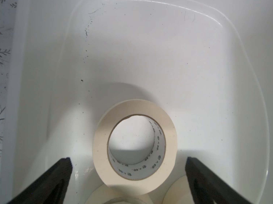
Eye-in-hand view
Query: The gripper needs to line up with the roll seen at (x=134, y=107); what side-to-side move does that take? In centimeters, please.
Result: 1.1 to the right
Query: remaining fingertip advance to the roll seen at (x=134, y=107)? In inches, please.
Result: 3.1
